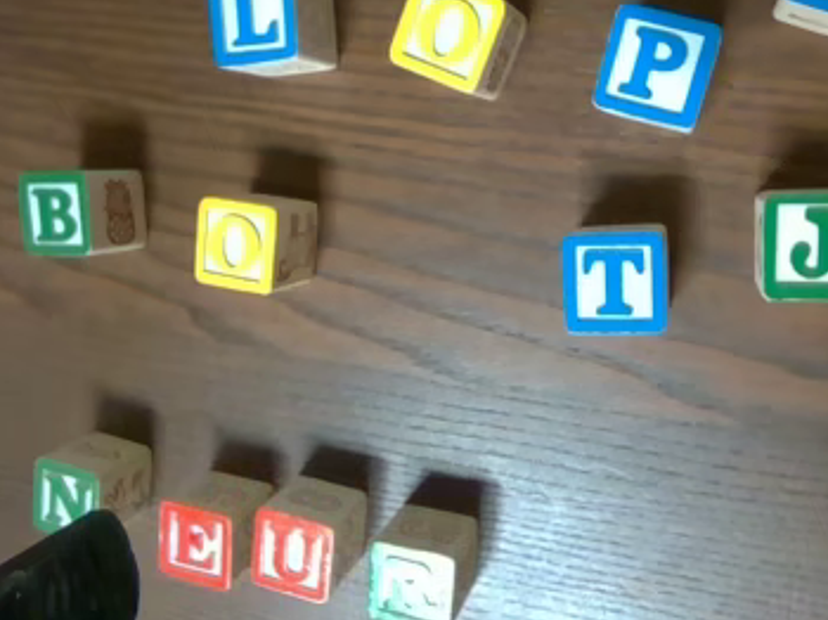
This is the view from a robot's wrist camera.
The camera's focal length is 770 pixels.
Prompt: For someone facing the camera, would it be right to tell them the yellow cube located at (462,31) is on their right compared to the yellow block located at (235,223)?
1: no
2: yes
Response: 1

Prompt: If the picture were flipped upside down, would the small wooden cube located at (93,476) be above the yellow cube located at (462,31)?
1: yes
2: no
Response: 1

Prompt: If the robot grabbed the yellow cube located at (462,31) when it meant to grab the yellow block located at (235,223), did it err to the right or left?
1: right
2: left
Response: 1

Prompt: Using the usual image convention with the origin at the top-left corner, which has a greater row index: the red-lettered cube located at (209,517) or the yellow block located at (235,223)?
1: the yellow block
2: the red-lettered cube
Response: 2

